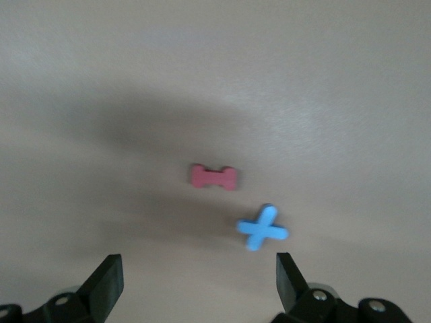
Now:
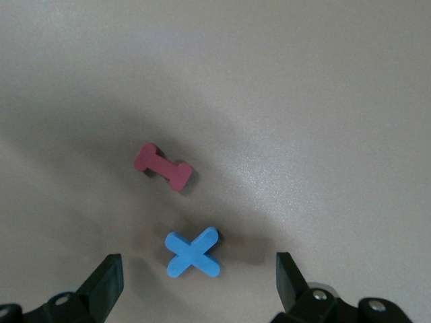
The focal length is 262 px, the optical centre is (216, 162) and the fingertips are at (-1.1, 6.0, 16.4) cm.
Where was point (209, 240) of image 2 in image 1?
[270, 215]
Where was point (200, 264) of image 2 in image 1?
[271, 234]
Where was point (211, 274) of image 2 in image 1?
[282, 237]
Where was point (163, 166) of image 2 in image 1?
[213, 177]
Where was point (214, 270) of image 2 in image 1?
[283, 234]
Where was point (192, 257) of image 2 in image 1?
[262, 231]
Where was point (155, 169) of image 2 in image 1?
[208, 182]
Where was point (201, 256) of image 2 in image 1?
[269, 228]
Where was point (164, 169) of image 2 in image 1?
[215, 179]
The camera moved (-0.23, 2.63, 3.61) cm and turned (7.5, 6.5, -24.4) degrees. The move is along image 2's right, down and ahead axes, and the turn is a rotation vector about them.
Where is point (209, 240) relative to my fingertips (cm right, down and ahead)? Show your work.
In image 1: (270, 215)
Lens distortion: small
Without the rotation = (270, 215) rotated by (-7.5, -6.5, 24.4) degrees = (207, 262)
Disparity in y = 262 − 240 = 22 px
Pixels from centre = 262 − 162 = 100 px
Depth = (focal length × move down − pixels from centre × move ahead) ÷ disparity = (262 × 2.63 − 100 × 3.61) ÷ 22 = (689.06 − 361) ÷ 22 = 328.06 ÷ 22 = 14.9 cm
Right of the camera = (x − centre x) × depth ÷ focal length = (209 − 216) × 14.9 ÷ 262 = -0.4 cm
Down from the camera = (y − centre y) × depth ÷ focal length = (240 − 162) × 14.9 ÷ 262 = 4.4 cm
From the fingertips = (right, down, depth) − fingertips = (-0.4, 4.4, 14.9) − (-1.1, 6.0, 16.4) = (0.7, -1.6, -1.5) cm
Between the fingers? maybe
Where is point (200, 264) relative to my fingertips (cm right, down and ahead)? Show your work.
In image 1: (271, 234)
Lens distortion: small
Without the rotation = (271, 234) rotated by (-7.5, -6.5, 24.4) degrees = (200, 281)
Disparity in y = 281 − 264 = 17 px
Pixels from centre = 281 − 162 = 119 px
Depth = (focal length × move down − pixels from centre × move ahead) ÷ disparity = (262 × 2.63 − 119 × 3.61) ÷ 17 = (689.06 − 429.59) ÷ 17 = 259.47 ÷ 17 = 15.3 cm
Right of the camera = (x − centre x) × depth ÷ focal length = (200 − 216) × 15.3 ÷ 262 = -0.9 cm
Down from the camera = (y − centre y) × depth ÷ focal length = (264 − 162) × 15.3 ÷ 262 = 6.0 cm
From the fingertips = (right, down, depth) − fingertips = (-0.9, 6.0, 15.3) − (-1.1, 6.0, 16.4) = (0.2, 0.0, -1.1) cm
Between the fingers? yes
